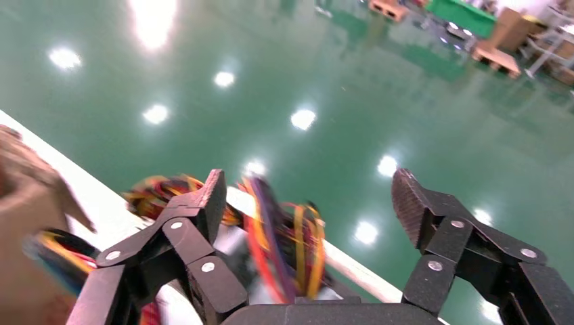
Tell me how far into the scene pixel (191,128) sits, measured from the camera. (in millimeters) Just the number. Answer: 1876
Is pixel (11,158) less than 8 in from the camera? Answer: no
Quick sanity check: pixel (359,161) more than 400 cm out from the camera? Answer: no
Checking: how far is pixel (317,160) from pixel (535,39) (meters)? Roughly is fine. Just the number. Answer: 5.45
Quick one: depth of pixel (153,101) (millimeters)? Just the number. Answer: 1943
